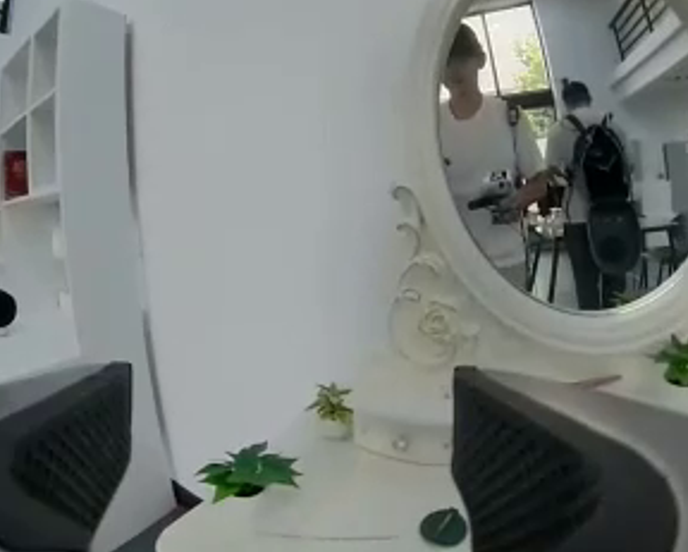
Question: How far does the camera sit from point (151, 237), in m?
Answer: 1.043 metres

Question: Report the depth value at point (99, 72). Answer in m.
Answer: 0.869 metres

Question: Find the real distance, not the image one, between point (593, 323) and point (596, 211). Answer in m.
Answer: 0.162 metres

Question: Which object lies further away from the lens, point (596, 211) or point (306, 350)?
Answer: point (306, 350)

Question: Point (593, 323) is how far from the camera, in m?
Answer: 0.501 metres

